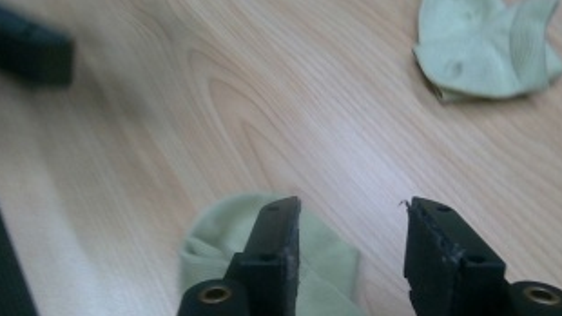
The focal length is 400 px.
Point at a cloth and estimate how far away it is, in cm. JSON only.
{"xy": [486, 57], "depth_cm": 22.9}
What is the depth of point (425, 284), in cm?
9.2
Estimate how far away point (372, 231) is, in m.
0.191
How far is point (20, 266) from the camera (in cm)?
17.7
